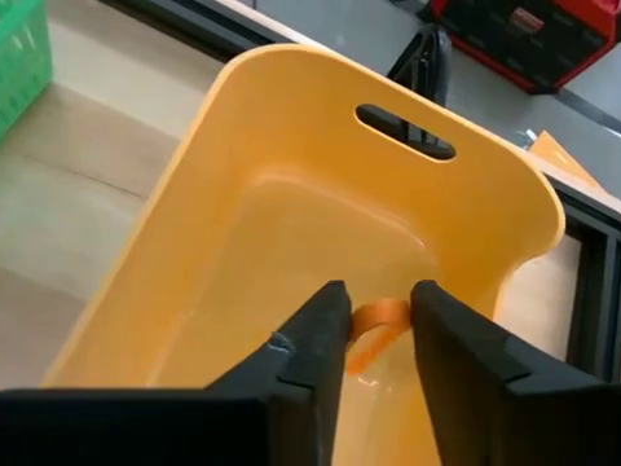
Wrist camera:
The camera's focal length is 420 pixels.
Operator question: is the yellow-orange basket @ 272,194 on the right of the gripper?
no
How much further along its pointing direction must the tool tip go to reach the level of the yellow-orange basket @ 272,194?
Estimated 0.112 m.
